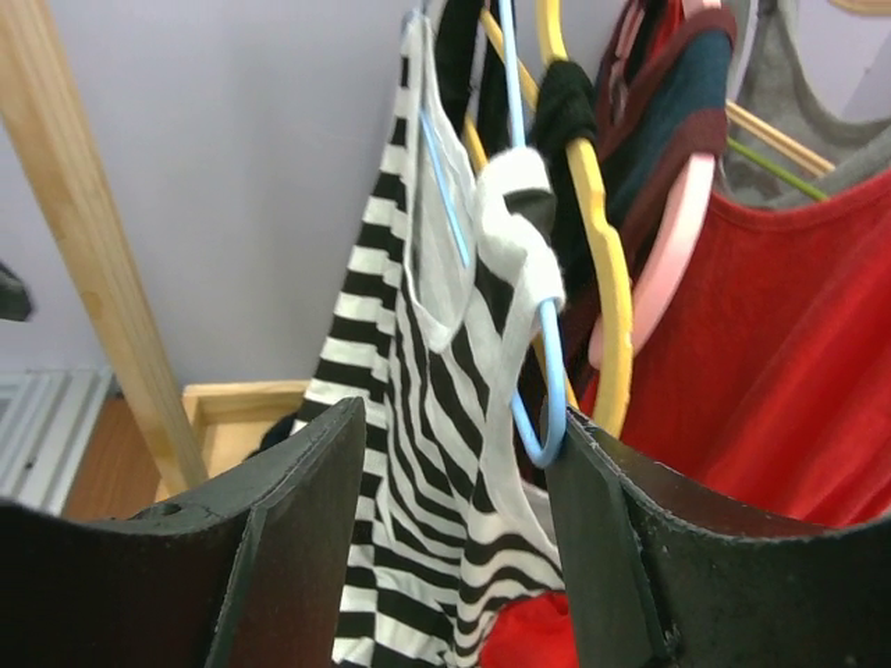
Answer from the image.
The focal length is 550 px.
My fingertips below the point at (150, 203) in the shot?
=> yes
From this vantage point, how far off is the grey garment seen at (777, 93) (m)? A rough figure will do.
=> 0.34 m
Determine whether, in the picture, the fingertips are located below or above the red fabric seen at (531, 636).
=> above
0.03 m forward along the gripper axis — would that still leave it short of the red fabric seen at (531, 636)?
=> no
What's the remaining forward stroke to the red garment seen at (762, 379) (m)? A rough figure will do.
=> 0.07 m
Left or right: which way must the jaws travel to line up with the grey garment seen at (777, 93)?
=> right
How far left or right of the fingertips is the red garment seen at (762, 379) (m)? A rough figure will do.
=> right: 0.15 m
